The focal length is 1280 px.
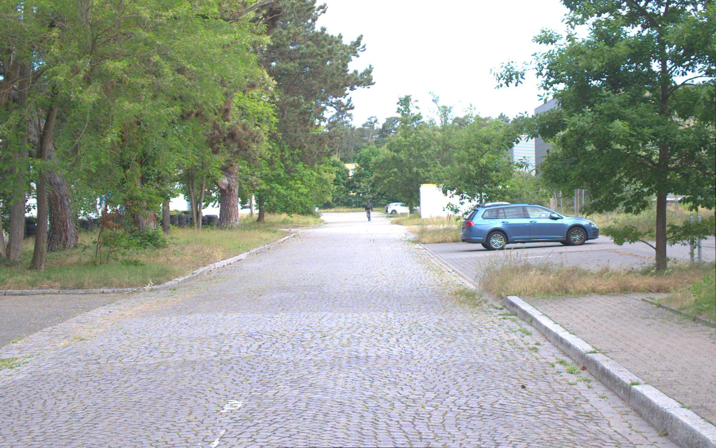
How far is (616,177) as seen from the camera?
2165 centimetres

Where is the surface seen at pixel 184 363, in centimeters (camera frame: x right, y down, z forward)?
(-172, 143, 1281)

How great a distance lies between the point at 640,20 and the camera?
2225 centimetres

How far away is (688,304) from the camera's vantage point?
1610 centimetres

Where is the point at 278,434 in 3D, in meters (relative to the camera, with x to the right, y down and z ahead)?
(-0.52, 1.43, 8.53)

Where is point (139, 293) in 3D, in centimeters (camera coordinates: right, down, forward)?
(-408, 138, 2417)

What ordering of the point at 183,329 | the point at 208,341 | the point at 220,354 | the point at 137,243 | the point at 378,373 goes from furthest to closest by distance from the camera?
1. the point at 137,243
2. the point at 183,329
3. the point at 208,341
4. the point at 220,354
5. the point at 378,373

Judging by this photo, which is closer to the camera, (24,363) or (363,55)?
(24,363)

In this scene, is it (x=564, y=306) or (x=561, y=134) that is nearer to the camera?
(x=564, y=306)

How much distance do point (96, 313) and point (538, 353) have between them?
335 inches

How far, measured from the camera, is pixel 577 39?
1899cm

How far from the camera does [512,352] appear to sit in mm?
13405

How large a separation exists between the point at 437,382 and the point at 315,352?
7.57 feet

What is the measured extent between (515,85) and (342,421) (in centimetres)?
1331

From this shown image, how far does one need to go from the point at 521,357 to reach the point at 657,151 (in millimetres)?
10097

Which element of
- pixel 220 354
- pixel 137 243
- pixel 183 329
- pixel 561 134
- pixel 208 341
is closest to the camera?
pixel 220 354

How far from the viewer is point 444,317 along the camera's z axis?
17.3m

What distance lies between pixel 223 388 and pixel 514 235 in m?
31.5

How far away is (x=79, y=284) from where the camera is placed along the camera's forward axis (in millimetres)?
24020

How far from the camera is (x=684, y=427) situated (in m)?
8.55

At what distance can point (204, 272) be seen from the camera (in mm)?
29706

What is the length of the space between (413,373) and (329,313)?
6353mm

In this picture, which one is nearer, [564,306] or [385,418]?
[385,418]
